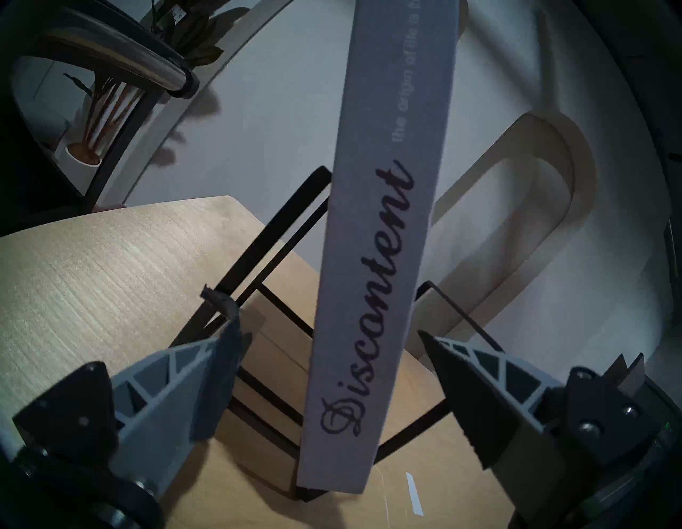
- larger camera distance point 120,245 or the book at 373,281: Point 120,245.
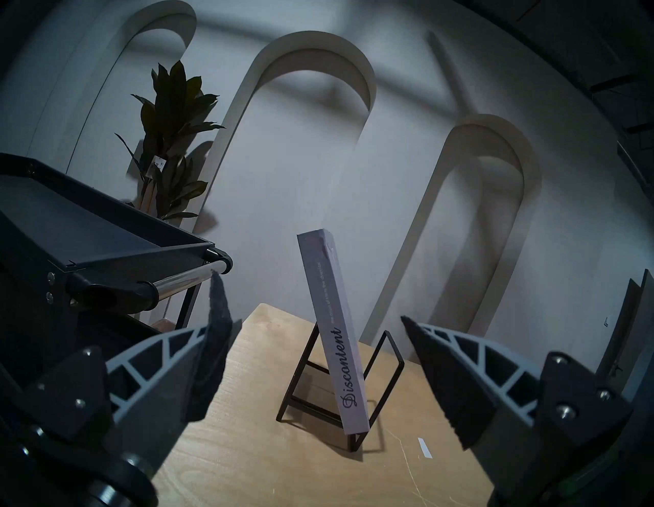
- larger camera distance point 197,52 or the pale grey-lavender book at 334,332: Point 197,52.
